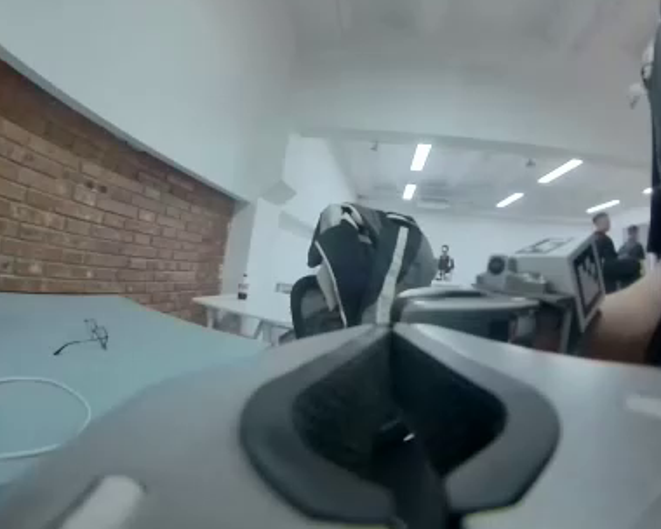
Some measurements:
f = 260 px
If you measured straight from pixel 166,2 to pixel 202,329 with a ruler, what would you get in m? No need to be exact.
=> 1.4 meters
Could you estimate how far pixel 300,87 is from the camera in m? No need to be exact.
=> 1.9 meters
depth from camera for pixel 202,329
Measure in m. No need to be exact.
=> 1.0 meters
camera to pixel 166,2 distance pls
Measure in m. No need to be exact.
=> 0.7 meters
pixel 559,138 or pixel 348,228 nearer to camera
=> Pixel 348,228
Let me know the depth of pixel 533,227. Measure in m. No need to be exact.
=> 4.4 meters
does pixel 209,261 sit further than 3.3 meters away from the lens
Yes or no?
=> No
